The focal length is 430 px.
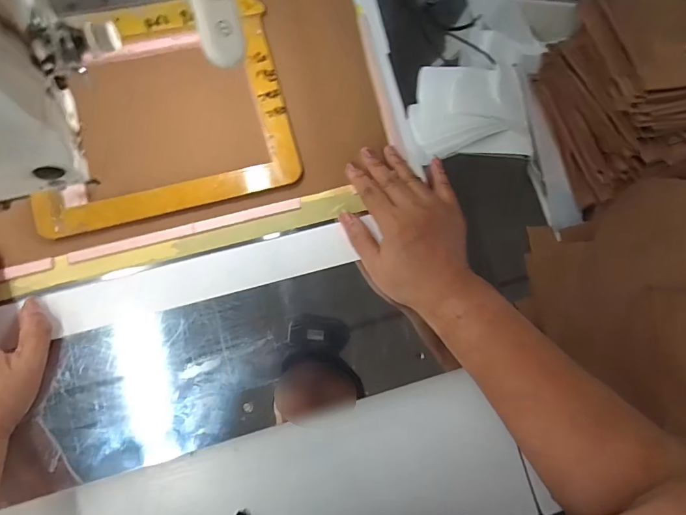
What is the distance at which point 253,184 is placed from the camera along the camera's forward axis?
400 mm

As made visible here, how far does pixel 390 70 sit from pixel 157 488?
45.5 centimetres

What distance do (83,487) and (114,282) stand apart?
0.582ft

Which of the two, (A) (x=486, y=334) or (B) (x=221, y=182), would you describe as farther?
(B) (x=221, y=182)

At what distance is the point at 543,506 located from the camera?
0.401 metres

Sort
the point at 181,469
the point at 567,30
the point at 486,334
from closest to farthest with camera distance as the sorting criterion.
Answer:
1. the point at 486,334
2. the point at 181,469
3. the point at 567,30

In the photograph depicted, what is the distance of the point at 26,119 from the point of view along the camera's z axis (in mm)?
221

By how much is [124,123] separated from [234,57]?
0.188 m

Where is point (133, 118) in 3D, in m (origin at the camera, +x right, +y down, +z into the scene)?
(-0.200, -0.133, 0.409)

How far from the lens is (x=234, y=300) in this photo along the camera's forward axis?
1.271 feet

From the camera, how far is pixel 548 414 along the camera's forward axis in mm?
316

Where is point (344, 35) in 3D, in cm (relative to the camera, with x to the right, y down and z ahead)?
(0.2, -23.3, 44.9)

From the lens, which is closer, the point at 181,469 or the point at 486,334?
the point at 486,334

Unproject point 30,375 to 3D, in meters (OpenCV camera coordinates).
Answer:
(-0.250, 0.094, 0.343)

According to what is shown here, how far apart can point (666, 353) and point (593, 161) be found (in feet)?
0.690

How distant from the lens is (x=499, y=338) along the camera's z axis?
0.344 m

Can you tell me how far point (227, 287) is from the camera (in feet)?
1.270

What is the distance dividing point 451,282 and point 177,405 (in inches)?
10.12

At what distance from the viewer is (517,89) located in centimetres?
44.1

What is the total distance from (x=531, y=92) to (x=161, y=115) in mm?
374

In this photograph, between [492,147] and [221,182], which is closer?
[221,182]

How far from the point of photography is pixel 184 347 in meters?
0.377

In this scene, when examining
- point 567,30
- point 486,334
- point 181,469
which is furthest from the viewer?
point 567,30
